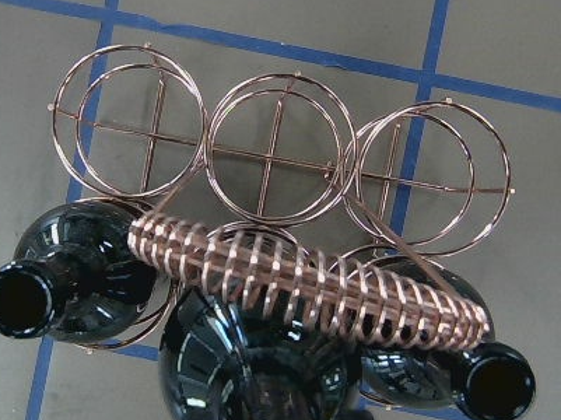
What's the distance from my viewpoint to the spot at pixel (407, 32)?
47.7 cm

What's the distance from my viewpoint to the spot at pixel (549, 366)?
49.5 cm

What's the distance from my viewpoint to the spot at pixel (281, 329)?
20.1 cm

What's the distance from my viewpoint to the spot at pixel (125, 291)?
30.0 cm

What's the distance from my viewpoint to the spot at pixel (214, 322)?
20.5 cm

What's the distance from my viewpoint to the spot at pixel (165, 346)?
22.0 cm

